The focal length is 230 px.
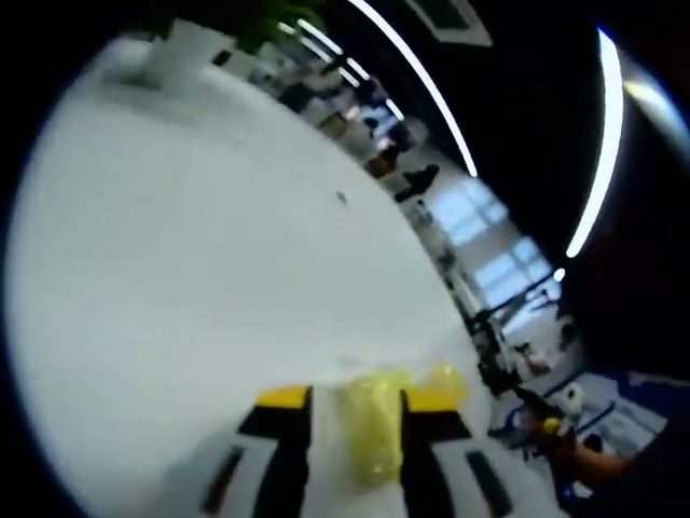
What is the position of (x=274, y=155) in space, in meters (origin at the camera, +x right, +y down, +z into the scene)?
(-0.136, -0.208, 0.318)

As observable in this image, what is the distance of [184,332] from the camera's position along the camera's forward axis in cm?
9.9

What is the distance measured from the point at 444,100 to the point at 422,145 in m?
2.437

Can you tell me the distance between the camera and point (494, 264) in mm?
3910

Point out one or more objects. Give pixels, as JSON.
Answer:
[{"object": "pale yellow silicone block", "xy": [371, 432]}]

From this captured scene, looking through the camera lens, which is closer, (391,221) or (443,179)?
(391,221)

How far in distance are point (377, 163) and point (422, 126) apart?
11.400 feet

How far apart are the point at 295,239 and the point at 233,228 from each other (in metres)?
0.081

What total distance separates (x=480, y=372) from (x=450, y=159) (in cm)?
568.0

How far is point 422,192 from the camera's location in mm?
3338

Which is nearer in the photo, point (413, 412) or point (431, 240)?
point (413, 412)

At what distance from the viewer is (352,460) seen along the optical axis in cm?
13.2

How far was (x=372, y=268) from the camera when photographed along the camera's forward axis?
1.228 ft

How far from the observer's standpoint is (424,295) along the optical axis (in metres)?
0.555

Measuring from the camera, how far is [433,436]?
0.062 m

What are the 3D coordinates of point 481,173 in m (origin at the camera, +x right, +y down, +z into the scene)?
(2.948, -2.533, 4.284)

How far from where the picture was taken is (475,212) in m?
4.294

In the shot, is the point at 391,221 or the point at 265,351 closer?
the point at 265,351
